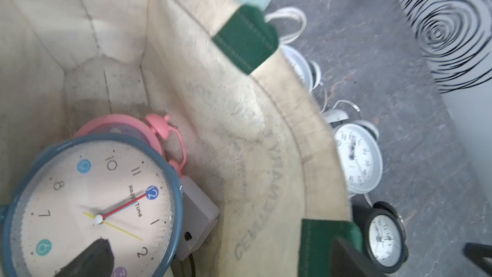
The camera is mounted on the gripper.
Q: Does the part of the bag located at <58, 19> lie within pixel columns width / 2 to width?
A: no
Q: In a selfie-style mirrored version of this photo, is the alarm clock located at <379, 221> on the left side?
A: yes
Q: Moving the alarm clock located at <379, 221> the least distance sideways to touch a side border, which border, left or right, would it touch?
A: right
